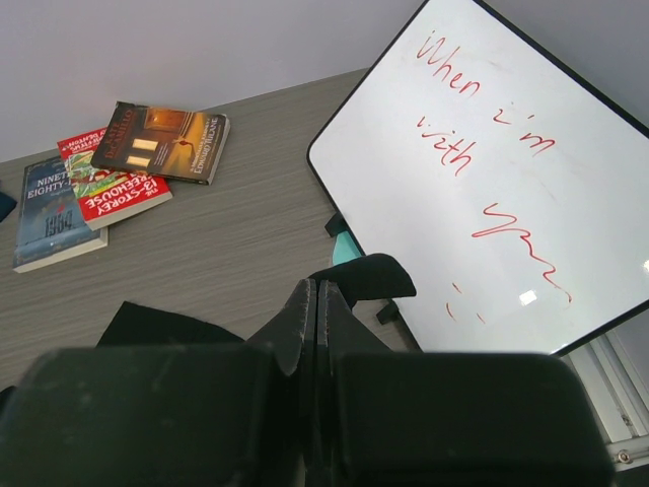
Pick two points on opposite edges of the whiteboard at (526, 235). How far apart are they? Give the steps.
Physical size ≈ 40.4 cm
Edges: (352, 95), (623, 314)
Size in the image = √((623 - 352)² + (314 - 95)²) = 348 px
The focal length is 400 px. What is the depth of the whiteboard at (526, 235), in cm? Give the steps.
Depth = focal length × physical size / size in the image = 400 × 40.4 / 348 = 46.4 cm
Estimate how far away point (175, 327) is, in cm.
53.2
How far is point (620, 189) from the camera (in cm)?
33.7
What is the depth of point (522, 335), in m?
0.378
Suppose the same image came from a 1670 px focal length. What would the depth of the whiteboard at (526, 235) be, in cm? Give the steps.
Depth = focal length × physical size / size in the image = 1670 × 40.4 / 348 = 193.9 cm
